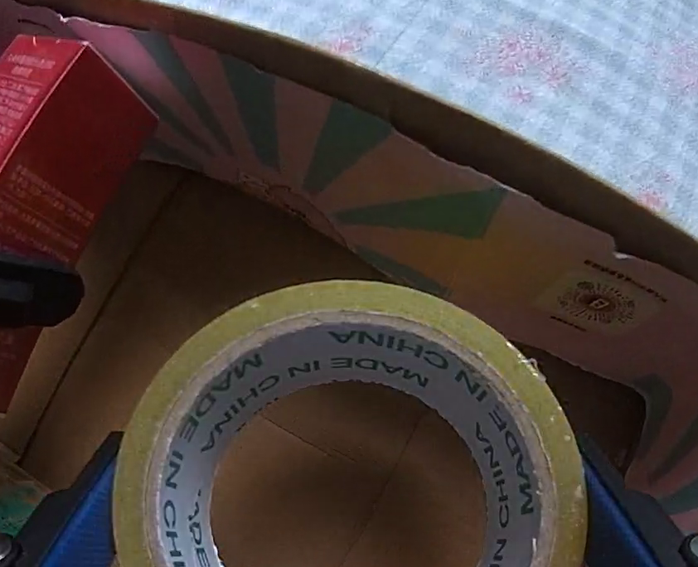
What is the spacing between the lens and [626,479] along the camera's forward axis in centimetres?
16.2

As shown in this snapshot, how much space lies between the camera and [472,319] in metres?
0.10

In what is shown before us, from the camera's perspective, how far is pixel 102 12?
13.1 cm

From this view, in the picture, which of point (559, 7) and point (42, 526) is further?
point (559, 7)

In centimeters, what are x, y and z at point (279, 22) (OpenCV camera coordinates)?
(-3.6, -13.7, 24.0)

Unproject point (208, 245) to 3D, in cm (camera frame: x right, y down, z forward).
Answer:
(-5.7, -1.6, 20.2)

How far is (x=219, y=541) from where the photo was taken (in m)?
0.17

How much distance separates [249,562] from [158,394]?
0.11 meters

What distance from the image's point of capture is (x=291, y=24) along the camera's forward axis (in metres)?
0.24

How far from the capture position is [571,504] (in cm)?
8.7

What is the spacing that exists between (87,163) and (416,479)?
152 mm

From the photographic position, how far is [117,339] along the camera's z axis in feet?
0.64

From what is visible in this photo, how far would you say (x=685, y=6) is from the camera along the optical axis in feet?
0.79

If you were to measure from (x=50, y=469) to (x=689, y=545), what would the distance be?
0.22 m

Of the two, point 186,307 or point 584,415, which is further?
point 186,307

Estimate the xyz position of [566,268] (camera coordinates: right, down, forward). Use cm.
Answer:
(5.6, -0.4, 12.2)

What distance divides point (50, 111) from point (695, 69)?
0.31m

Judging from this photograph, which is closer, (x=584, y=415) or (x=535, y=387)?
(x=535, y=387)

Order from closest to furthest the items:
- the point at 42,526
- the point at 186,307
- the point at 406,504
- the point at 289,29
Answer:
1. the point at 42,526
2. the point at 406,504
3. the point at 186,307
4. the point at 289,29

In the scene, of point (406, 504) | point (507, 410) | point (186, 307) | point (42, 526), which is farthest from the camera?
point (186, 307)

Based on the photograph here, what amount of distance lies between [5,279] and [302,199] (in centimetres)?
10.2

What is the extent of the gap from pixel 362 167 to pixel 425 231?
26 mm

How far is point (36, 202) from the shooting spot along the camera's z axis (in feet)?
0.38
